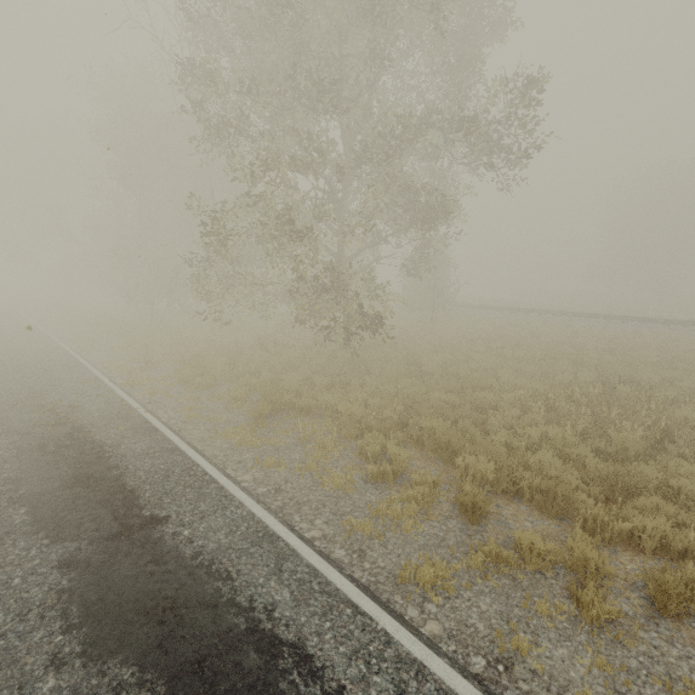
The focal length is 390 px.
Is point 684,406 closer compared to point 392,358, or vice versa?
point 684,406

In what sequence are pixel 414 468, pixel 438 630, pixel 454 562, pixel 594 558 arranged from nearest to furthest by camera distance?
pixel 438 630
pixel 594 558
pixel 454 562
pixel 414 468

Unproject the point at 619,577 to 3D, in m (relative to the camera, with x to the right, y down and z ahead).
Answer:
(3.41, 2.89, 4.89)

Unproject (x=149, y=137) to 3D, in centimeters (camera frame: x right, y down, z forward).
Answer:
(-1187, -1260, 2318)

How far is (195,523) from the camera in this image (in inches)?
217

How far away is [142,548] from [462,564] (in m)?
4.10

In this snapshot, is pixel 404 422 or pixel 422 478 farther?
pixel 404 422

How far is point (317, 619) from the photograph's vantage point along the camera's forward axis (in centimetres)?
407

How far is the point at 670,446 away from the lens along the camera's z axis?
320 inches

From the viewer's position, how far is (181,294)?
2296 centimetres

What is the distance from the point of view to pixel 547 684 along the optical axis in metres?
3.63

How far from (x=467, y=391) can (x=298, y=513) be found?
242 inches

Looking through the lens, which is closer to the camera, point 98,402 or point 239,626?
point 239,626

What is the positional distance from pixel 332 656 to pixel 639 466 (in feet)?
22.5

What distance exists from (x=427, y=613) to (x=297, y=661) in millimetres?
1542

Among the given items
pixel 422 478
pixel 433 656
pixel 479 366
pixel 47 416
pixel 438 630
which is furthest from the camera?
pixel 479 366

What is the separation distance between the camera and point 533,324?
24447 mm

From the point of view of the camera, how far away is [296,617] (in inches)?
160

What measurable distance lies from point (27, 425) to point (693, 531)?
12330mm

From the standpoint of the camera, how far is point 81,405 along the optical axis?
9891 millimetres
